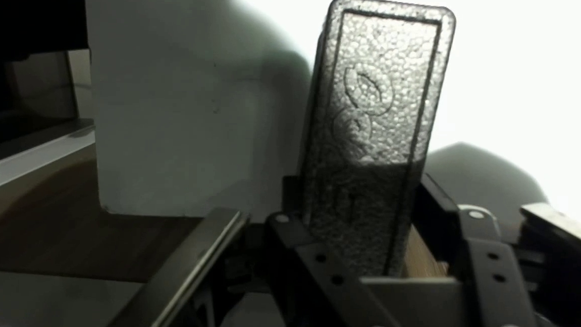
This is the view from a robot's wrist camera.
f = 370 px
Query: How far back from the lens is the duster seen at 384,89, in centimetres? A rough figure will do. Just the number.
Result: 15
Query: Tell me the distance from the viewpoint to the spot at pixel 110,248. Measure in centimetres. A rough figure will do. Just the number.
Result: 49
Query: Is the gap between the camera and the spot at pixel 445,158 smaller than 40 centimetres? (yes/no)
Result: Yes.
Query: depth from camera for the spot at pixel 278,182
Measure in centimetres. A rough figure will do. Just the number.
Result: 19
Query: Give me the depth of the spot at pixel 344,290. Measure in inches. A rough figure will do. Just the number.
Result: 3
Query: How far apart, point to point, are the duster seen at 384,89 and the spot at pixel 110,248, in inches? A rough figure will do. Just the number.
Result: 18
